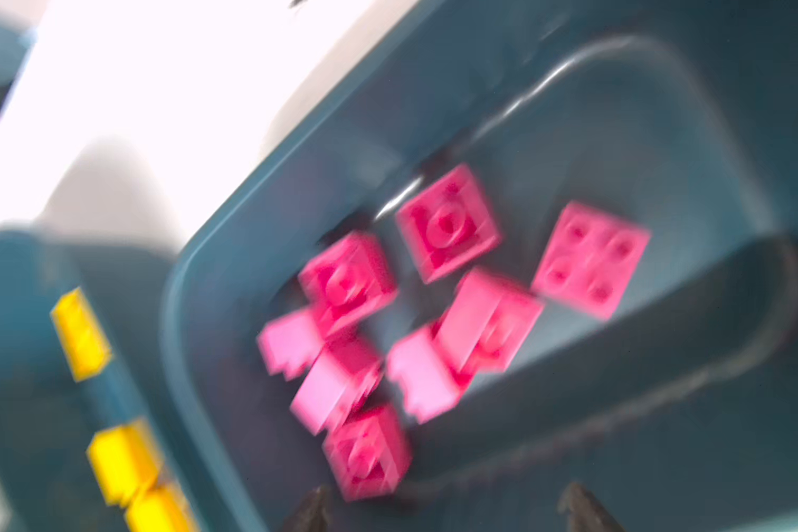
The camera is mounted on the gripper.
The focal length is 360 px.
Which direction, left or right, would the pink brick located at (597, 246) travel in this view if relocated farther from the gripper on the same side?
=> right
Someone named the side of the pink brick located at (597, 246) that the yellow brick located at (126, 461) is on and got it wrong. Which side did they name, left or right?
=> right
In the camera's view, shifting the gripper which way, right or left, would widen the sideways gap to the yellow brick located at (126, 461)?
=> right
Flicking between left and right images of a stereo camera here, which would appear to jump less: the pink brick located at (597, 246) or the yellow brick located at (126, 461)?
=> the yellow brick
